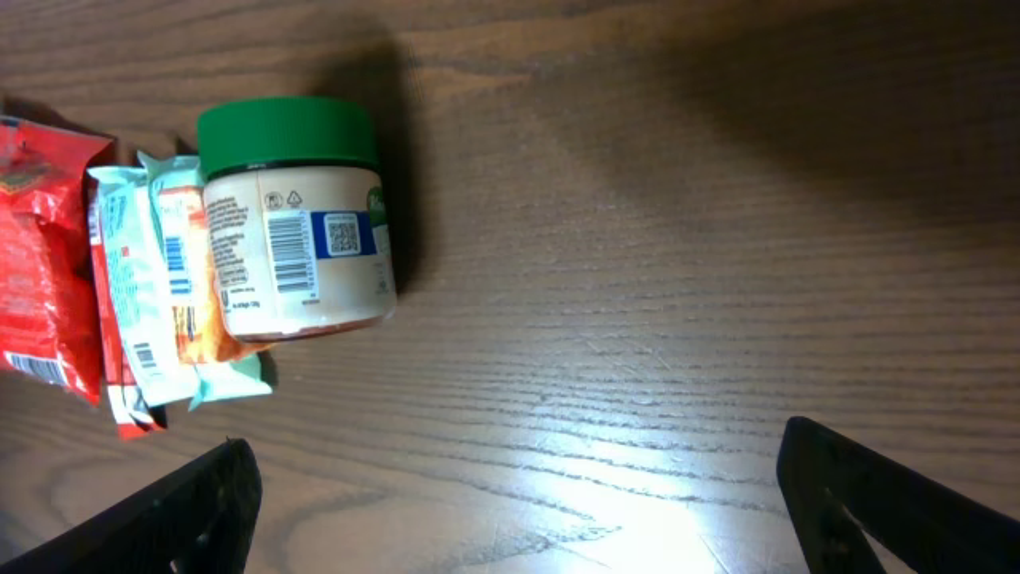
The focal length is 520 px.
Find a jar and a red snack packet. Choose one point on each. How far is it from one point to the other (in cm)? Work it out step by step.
Jar: at (295, 209), depth ≈ 17.9 cm
Red snack packet: at (51, 349), depth ≈ 29.2 cm
Gap in the image plane ≈ 19.6 cm
Depth gap = 29.2 - 17.9 = 11.3 cm
Total distance = √(gap in the image plane² + depth gap²) = √(19.6² + 11.3²) = 22.6 cm
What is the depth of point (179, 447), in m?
0.303
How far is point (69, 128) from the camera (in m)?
0.308
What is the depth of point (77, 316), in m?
0.295
